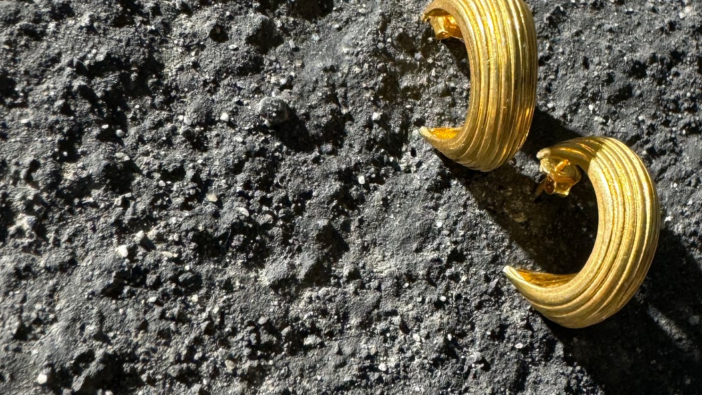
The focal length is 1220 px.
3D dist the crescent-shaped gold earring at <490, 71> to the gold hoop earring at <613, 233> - 24 mm
